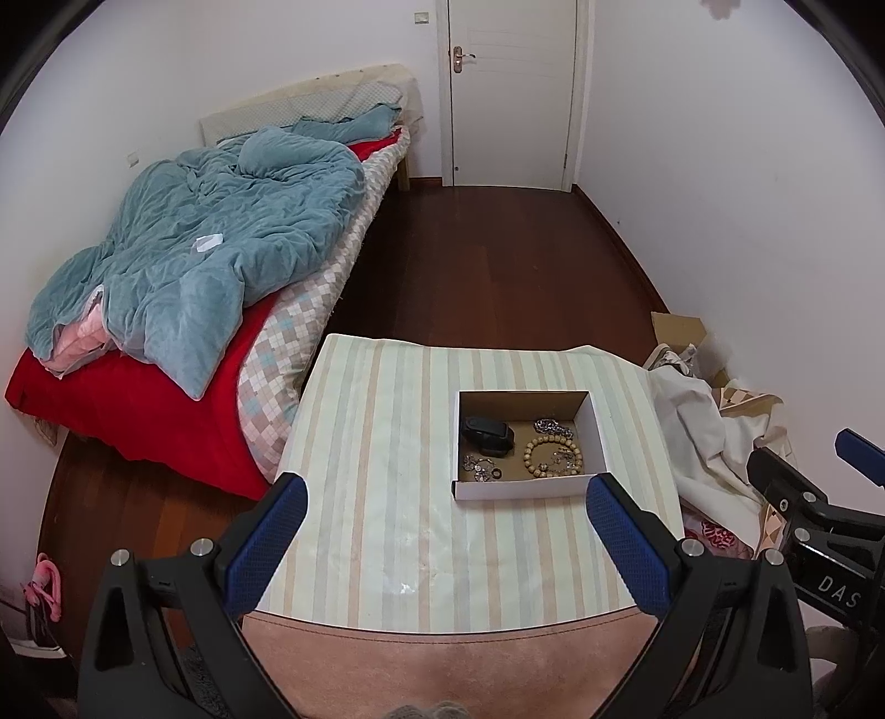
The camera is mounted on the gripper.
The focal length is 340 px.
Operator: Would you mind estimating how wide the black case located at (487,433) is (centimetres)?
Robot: 6.9
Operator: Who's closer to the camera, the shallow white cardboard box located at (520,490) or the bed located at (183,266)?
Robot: shallow white cardboard box
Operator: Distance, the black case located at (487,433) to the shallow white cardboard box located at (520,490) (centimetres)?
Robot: 8.2
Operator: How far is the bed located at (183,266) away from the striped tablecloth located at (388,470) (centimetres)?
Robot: 58.4
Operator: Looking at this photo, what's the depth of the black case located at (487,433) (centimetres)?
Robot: 41.3
